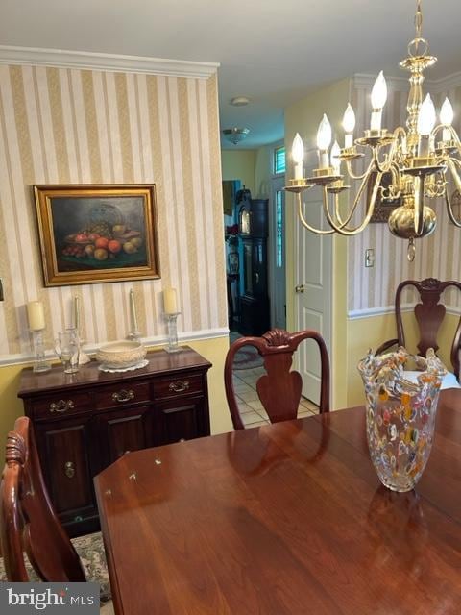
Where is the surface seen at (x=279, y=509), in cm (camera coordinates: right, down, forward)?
(13, 55, 121)

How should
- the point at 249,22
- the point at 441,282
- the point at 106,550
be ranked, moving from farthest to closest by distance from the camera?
the point at 441,282 → the point at 249,22 → the point at 106,550

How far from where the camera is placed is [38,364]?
2520 millimetres

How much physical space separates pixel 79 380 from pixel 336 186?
5.24 ft

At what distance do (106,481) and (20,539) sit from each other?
20.9 inches

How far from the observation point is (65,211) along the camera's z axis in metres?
2.55

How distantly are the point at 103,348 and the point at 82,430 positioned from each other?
0.48 meters

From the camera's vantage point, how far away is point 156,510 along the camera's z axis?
123cm

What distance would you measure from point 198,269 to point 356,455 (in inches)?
68.5

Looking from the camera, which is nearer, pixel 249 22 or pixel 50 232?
pixel 249 22

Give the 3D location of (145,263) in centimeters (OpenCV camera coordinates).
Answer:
(-53, -27, 276)

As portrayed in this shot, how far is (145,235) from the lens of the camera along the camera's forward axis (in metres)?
2.73

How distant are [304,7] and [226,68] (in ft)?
2.92

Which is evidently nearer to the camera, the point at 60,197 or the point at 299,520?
the point at 299,520

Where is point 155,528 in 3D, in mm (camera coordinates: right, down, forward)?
(-197, 576, 1157)

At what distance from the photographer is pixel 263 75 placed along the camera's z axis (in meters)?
2.97

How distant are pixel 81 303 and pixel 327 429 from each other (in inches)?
66.3

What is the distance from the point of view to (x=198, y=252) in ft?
9.50

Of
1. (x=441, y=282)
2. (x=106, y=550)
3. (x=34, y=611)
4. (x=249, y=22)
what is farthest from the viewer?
(x=441, y=282)

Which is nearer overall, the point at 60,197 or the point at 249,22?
the point at 249,22

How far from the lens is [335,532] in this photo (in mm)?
1110

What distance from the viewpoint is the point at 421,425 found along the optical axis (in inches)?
47.4
